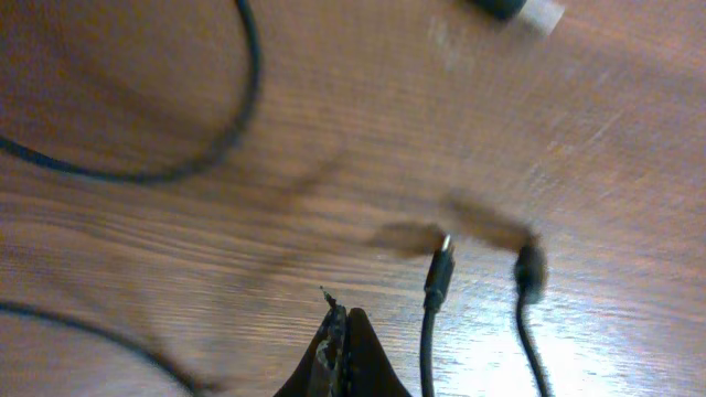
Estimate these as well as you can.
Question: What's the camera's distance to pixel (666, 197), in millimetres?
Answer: The depth is 149 millimetres.

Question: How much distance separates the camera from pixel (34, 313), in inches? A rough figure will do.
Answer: 5 inches, roughly.

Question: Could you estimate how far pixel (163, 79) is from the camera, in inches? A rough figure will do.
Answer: 5 inches, roughly.

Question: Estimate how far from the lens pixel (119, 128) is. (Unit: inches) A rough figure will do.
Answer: Looks like 5 inches.

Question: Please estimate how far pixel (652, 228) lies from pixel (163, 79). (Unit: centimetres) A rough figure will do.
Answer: Just about 20 centimetres.

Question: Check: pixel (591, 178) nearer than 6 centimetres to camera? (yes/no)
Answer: no

